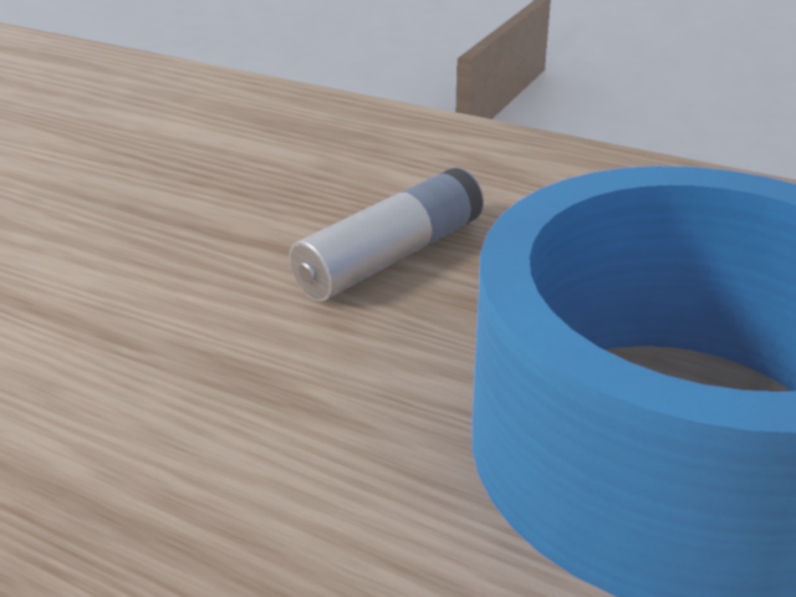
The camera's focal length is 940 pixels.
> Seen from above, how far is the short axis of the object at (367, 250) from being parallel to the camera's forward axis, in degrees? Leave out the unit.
45
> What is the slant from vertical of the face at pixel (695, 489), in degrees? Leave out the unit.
0
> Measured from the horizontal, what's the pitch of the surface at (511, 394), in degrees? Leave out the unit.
90
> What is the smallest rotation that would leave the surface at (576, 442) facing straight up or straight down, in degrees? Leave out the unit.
90
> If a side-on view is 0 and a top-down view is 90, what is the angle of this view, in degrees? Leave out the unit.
34
